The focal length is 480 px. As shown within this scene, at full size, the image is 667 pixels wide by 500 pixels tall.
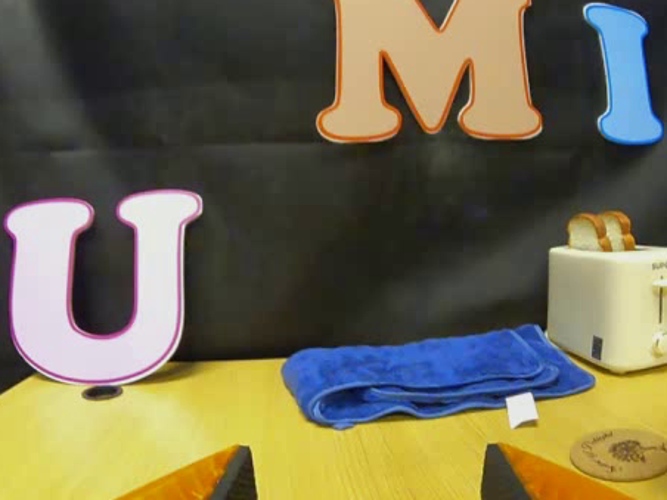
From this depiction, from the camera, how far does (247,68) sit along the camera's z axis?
1.914 feet

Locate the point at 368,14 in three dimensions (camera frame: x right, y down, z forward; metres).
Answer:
(0.043, -0.371, 0.579)

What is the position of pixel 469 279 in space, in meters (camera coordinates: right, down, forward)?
(0.198, 0.049, 0.665)

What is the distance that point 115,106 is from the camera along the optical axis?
0.57 m

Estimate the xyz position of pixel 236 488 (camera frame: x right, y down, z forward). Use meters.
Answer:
(-0.029, 0.079, 0.121)

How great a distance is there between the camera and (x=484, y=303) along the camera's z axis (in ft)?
2.20

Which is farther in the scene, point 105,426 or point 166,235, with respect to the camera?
point 166,235

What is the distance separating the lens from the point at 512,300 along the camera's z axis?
67.7 cm

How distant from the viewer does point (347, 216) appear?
0.63m

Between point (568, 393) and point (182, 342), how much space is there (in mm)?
494

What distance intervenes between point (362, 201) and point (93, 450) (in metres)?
0.47

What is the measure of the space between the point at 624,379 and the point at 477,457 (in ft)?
0.79

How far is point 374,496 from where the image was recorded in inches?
11.12

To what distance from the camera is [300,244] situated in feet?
2.05

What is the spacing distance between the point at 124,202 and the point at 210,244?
0.14 m

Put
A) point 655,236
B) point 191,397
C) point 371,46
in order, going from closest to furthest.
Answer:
point 191,397
point 371,46
point 655,236

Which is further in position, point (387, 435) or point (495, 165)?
point (495, 165)

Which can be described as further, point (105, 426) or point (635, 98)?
point (635, 98)

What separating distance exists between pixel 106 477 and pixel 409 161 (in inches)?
21.51

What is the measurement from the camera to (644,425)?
0.32m

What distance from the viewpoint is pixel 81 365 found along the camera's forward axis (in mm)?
524

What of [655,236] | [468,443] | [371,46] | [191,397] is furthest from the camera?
[655,236]

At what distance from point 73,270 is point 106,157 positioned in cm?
18.0
